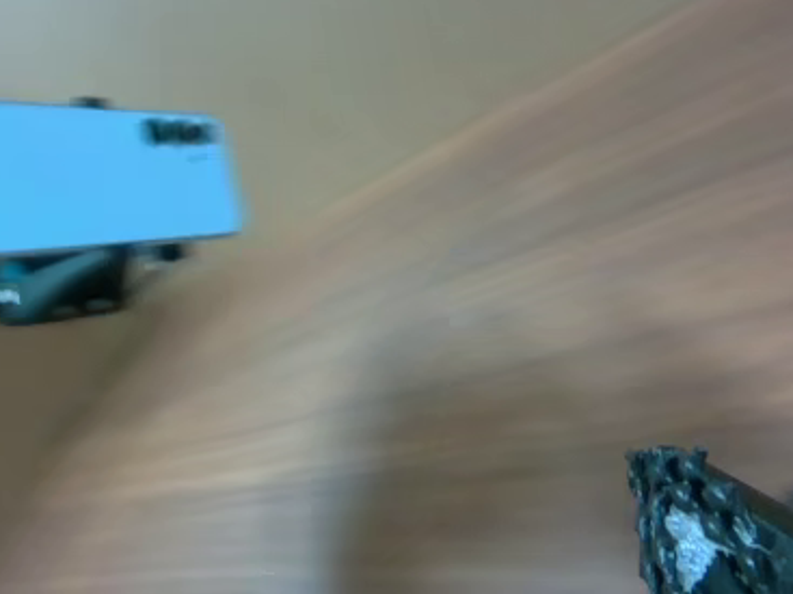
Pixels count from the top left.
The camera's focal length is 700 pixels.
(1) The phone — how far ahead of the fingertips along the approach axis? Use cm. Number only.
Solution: 22.4
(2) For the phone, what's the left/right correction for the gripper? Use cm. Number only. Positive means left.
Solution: 10.9
